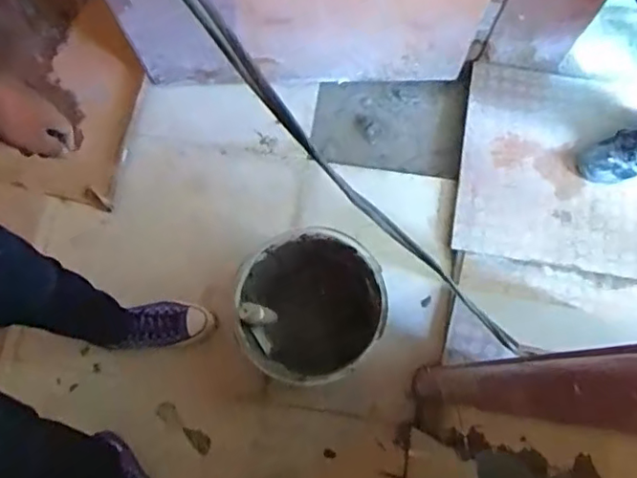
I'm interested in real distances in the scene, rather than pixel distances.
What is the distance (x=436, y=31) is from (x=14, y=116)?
0.97 meters

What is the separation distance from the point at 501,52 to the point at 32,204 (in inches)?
47.68

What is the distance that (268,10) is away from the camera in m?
1.22

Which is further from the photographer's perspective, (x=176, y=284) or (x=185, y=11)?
(x=176, y=284)

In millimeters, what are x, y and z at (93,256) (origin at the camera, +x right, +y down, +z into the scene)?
(-558, 44, 1436)

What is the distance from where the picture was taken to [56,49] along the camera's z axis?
1470 millimetres

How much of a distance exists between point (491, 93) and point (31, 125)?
113.8 cm

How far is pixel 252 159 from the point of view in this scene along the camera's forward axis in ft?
4.78

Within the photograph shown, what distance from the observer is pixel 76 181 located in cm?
144.7

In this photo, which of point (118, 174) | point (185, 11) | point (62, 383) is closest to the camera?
point (185, 11)

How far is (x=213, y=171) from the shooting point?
1.46m

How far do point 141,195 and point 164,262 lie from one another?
0.18 metres

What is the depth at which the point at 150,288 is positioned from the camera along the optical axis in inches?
56.38

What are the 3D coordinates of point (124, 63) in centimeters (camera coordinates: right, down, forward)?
(-49.2, -44.6, 147.4)

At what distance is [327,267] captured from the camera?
1.40m

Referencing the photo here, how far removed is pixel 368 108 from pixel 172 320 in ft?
2.35

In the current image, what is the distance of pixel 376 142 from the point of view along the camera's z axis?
1462mm

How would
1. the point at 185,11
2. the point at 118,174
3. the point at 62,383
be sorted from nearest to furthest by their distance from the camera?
the point at 185,11 < the point at 62,383 < the point at 118,174

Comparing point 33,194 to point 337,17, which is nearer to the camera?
point 337,17

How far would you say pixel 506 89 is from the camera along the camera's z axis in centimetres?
145.7

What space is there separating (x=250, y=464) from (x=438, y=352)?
0.52 metres

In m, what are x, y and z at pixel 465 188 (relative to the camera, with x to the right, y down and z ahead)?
(0.355, -0.122, 1.403)
